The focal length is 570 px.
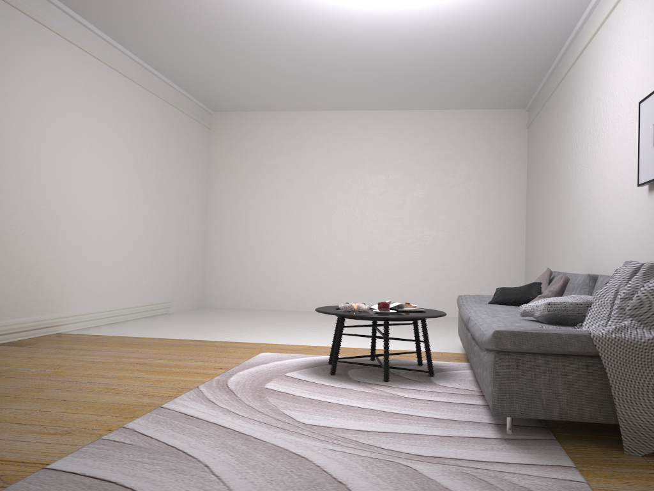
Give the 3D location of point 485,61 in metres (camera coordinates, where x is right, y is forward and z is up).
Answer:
(1.61, 6.70, 2.18)

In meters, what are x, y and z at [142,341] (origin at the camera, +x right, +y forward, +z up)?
(-1.90, 5.20, -0.88)

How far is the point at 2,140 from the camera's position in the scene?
4.82 metres

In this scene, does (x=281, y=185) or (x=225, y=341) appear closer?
(x=225, y=341)

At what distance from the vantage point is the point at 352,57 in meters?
6.70

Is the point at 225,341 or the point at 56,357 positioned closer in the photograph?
the point at 56,357

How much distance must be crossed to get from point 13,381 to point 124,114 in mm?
4114

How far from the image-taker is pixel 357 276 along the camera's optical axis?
8924mm

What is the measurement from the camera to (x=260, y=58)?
6810 mm

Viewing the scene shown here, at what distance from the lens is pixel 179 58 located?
689 cm

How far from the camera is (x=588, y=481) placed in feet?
6.84

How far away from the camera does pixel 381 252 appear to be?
29.1ft

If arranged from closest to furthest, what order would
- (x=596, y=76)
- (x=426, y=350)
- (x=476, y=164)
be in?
1. (x=426, y=350)
2. (x=596, y=76)
3. (x=476, y=164)

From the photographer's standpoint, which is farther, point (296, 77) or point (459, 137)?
point (459, 137)

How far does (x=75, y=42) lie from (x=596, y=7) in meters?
5.05

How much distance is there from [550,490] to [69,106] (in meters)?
5.61

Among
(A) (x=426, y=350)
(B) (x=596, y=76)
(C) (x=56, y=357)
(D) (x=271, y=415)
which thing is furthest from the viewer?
(B) (x=596, y=76)

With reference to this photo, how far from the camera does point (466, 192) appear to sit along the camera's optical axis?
874 cm

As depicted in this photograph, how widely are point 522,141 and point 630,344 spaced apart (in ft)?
21.9

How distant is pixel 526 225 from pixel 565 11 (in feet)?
12.4

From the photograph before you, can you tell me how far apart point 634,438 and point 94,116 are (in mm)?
5883

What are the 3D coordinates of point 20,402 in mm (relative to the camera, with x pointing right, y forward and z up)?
(-1717, 2955, -816)

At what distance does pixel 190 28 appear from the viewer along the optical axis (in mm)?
5981
